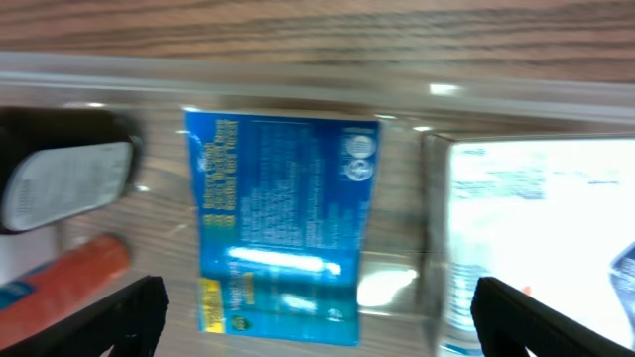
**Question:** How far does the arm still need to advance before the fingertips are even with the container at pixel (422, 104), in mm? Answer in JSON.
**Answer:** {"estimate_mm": 91}

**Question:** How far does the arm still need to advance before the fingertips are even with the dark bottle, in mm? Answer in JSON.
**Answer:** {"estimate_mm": 52}

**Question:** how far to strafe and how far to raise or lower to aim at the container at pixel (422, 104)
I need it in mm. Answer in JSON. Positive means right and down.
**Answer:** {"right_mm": 54, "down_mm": -37}

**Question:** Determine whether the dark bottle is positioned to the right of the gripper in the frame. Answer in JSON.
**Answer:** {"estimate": false}

